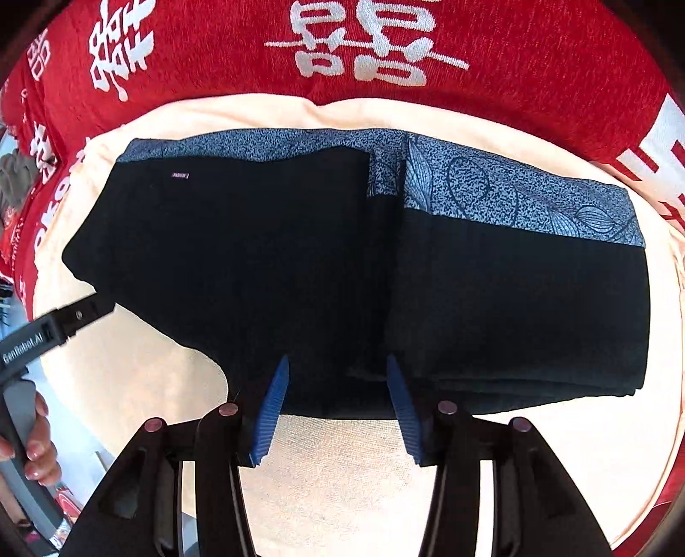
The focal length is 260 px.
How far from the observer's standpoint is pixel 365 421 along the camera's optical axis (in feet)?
0.484

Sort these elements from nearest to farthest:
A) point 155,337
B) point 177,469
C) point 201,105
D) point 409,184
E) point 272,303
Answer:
1. point 177,469
2. point 409,184
3. point 272,303
4. point 155,337
5. point 201,105

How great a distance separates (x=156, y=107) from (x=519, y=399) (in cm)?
53.3

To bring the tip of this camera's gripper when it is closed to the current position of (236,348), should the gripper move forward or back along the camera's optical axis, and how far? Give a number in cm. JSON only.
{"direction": "forward", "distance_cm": 3.2}

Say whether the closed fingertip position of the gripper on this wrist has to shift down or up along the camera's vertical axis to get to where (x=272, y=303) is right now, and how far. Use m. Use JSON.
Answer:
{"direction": "up", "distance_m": 0.029}

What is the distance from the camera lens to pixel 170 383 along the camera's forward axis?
19.4 cm

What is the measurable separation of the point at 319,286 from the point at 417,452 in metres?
0.108

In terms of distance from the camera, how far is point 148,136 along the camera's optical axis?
0.257 meters

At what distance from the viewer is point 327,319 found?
150mm

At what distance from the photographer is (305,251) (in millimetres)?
163

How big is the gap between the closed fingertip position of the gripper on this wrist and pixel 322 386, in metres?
0.024

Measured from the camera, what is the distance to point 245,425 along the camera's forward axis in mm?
71

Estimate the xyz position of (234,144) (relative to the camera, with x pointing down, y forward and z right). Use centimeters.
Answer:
(-13.0, 19.7, -9.1)

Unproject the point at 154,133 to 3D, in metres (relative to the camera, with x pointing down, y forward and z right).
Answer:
(-0.222, 0.255, -0.256)

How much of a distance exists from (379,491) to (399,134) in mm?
241

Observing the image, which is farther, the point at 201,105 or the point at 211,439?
the point at 201,105

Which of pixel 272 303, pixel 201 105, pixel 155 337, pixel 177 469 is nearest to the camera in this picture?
pixel 177 469

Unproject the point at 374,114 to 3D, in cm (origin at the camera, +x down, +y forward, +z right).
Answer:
(-16.2, 20.1, 3.5)

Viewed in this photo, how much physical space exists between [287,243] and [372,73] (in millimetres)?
174

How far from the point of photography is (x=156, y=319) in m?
0.180

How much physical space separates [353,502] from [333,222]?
0.189 metres

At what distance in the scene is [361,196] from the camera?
0.161 metres

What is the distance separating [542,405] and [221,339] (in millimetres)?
223

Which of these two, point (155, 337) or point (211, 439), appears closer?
point (211, 439)

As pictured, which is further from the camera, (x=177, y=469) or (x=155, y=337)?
(x=155, y=337)

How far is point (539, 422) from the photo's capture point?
0.410 ft

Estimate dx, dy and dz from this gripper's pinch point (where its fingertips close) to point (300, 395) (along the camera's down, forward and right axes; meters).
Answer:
(0.024, 0.015, -0.022)
